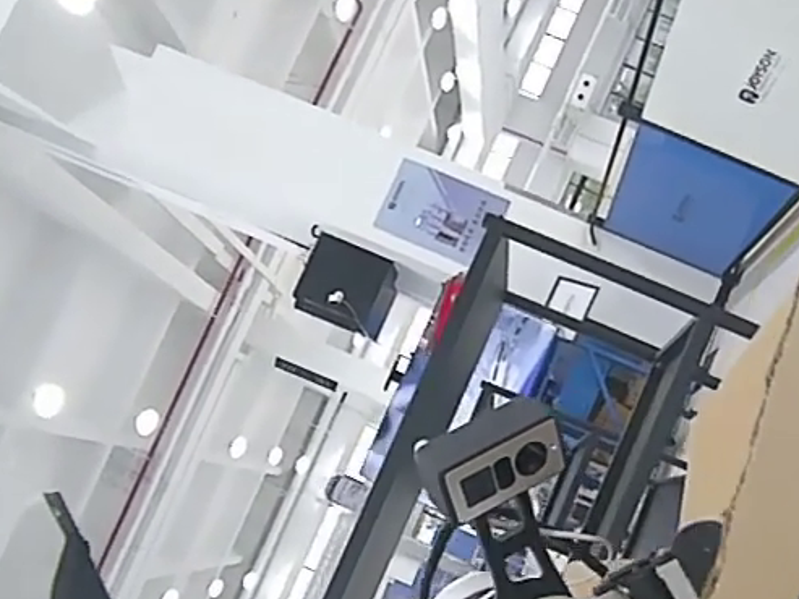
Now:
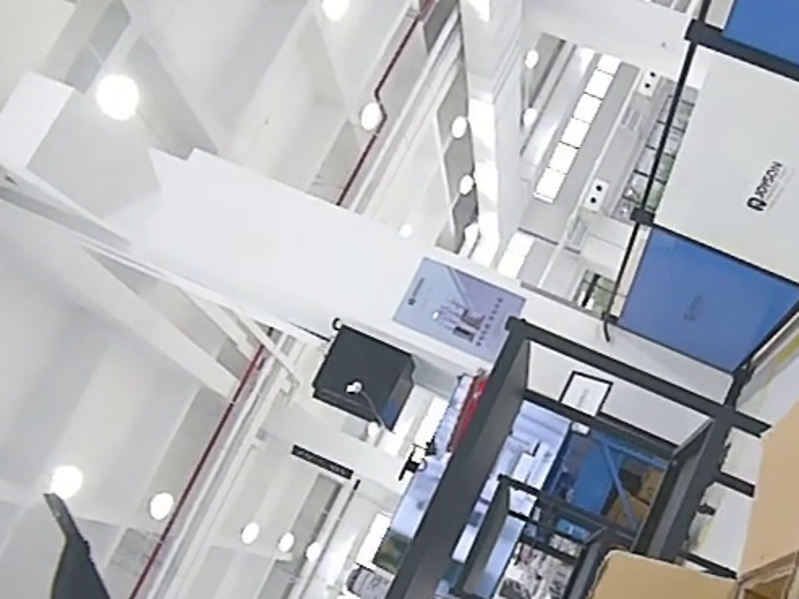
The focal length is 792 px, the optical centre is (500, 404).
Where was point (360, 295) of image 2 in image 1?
[340, 200]
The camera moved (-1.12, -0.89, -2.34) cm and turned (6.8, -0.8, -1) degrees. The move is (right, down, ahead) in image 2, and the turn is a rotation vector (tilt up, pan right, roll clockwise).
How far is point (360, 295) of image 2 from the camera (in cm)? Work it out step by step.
Same point in image 1: (340, 200)
Lens distortion: small
With the camera's turn undone = (340, 200) rotated by (-6.8, 0.8, 1) degrees = (358, 296)
Shift in x = 358 - 360 = -2 px, too small to triangulate
Depth ≈ 394.7 cm
